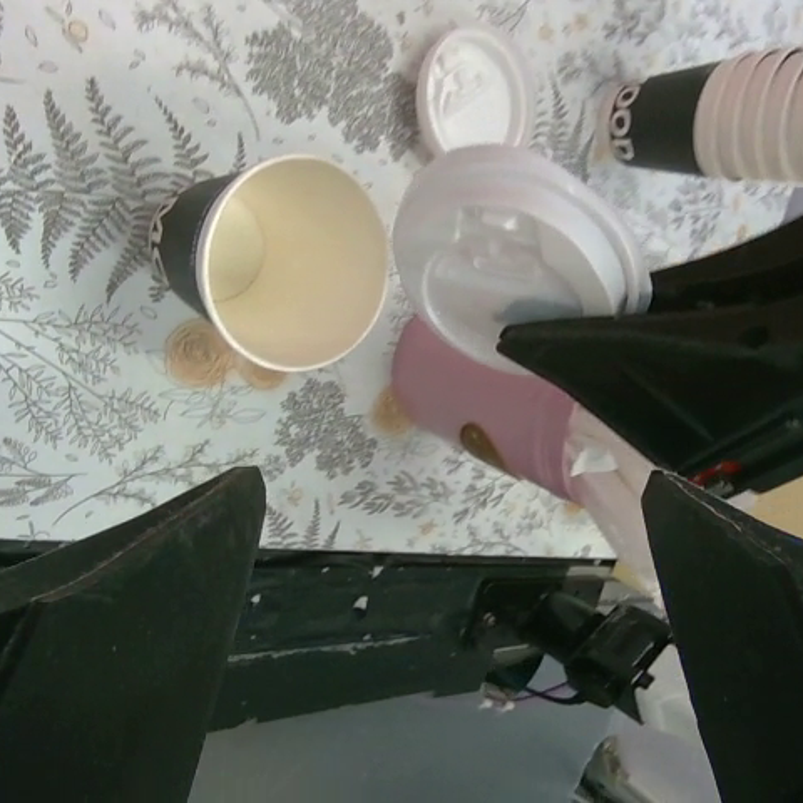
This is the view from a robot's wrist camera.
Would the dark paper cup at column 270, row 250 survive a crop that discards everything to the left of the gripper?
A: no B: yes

A: no

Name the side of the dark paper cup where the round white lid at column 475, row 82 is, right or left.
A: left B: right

B: right

